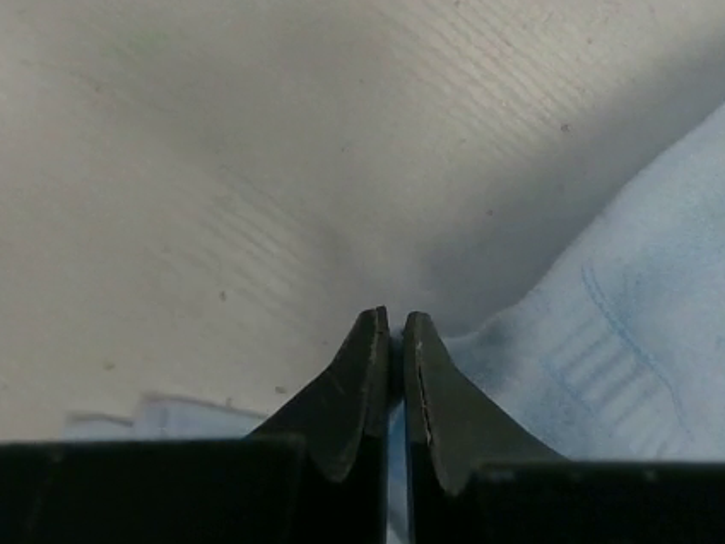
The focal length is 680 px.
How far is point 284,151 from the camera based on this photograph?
18.1cm

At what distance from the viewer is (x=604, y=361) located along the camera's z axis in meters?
0.187

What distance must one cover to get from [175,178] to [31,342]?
0.065 m

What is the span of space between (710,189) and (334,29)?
4.28 inches

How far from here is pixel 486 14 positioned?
0.560ft

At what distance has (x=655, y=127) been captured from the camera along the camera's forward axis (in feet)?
0.585

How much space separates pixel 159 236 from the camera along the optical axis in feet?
0.619

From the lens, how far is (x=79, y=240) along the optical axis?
18.9cm

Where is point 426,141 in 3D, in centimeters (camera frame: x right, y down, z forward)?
(1.7, -3.5, 18.0)

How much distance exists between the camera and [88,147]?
18.2cm

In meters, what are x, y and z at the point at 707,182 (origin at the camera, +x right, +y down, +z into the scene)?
(0.093, -0.024, 0.174)

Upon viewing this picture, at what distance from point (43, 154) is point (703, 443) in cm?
20.5

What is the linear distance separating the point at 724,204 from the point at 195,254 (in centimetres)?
14.6

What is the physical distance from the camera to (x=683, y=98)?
17.6 centimetres

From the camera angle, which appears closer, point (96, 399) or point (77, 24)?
point (77, 24)

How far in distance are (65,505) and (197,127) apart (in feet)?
0.516

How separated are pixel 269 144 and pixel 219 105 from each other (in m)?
0.016

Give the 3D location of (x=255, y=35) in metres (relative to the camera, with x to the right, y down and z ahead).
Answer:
(-0.028, -0.061, 0.173)

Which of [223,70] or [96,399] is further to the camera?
[96,399]

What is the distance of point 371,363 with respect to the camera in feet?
0.360

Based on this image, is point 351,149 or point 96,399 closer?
point 351,149
